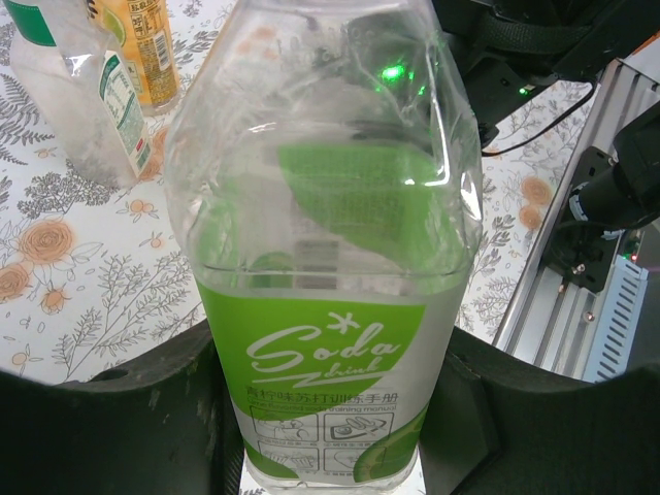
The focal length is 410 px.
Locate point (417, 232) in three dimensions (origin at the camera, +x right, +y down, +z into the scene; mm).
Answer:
(16, -3, 70)

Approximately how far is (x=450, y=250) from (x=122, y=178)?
0.365 metres

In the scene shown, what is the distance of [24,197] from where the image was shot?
1.165ft

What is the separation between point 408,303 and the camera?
6.9 centimetres

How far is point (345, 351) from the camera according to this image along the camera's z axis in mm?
75

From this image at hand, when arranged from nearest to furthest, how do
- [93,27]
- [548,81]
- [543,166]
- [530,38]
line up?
[530,38] → [548,81] → [93,27] → [543,166]

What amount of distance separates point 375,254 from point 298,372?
2.9 cm

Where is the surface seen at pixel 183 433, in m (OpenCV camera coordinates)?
(-0.026, 0.034, 0.074)

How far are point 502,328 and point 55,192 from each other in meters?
0.439

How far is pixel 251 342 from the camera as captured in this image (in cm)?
7.6

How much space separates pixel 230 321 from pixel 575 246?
463mm

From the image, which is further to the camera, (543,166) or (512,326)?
(543,166)

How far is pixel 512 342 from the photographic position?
1.281 feet

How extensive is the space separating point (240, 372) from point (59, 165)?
386mm

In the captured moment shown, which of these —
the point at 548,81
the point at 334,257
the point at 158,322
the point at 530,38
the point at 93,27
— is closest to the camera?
the point at 334,257

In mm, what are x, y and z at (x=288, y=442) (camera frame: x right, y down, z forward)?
(-9, 47, 97)

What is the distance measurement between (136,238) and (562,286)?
0.430 meters

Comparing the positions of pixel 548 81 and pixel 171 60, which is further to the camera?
pixel 171 60

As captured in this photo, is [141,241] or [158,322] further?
[141,241]

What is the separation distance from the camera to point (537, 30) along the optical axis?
197 mm

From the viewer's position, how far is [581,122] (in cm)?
54.1

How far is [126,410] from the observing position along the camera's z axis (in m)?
0.054

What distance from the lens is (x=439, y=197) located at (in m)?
0.070
